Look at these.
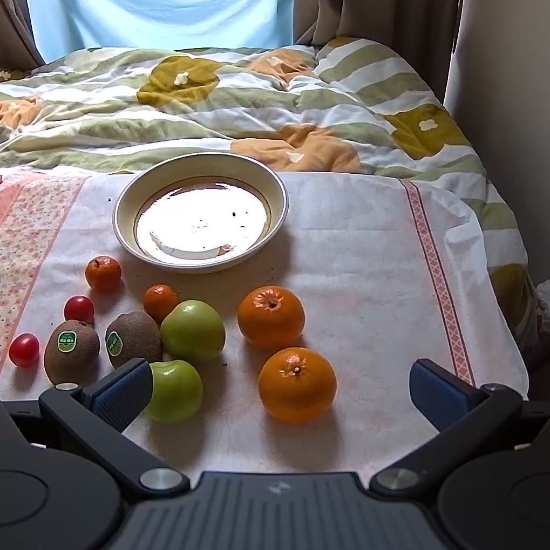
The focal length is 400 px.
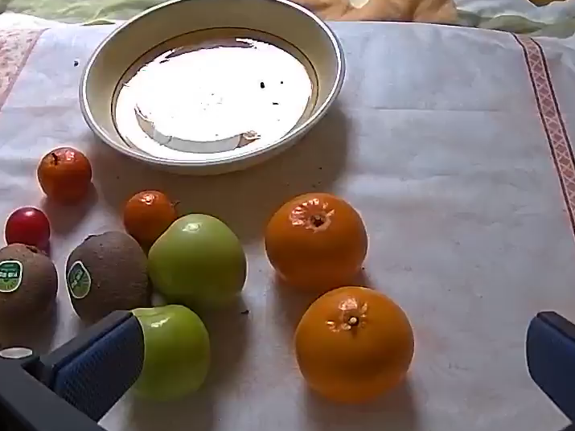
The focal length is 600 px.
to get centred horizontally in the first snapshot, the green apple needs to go right.
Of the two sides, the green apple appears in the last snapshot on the left.
